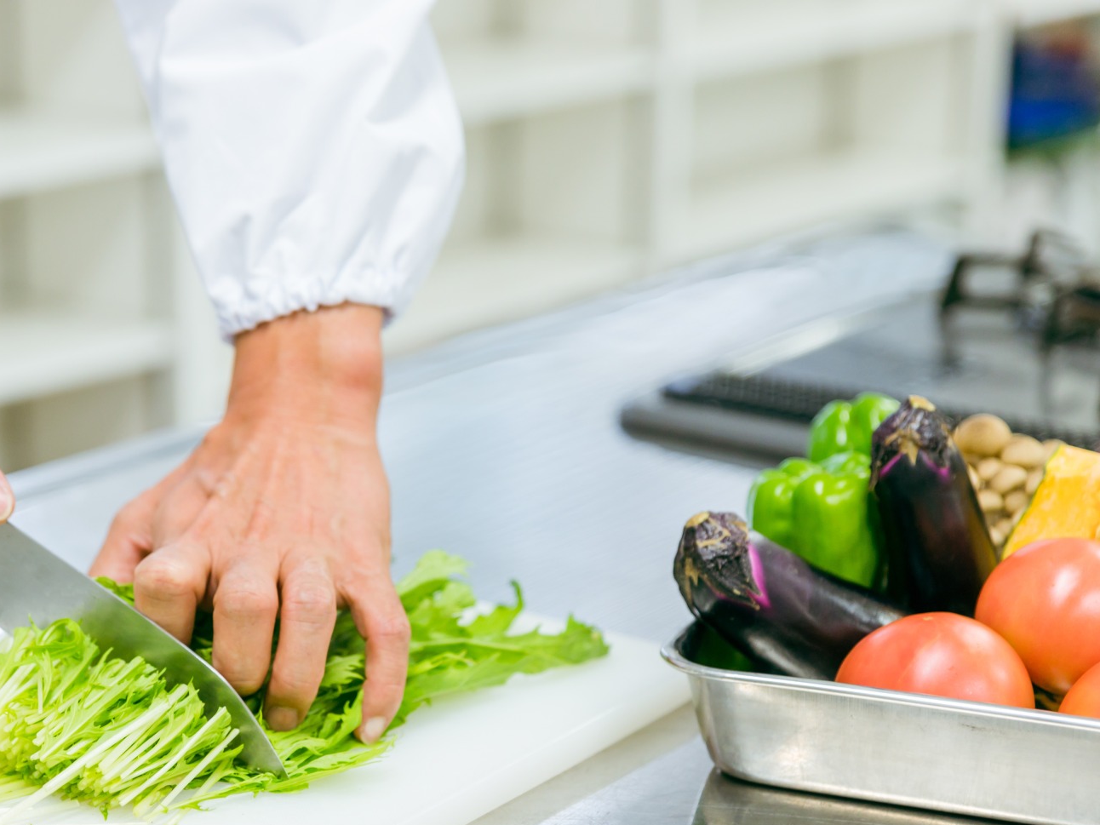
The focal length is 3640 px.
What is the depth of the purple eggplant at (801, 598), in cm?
151.6
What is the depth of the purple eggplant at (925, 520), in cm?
154.5
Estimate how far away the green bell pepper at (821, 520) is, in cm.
158.3
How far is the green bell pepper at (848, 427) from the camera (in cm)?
167.0
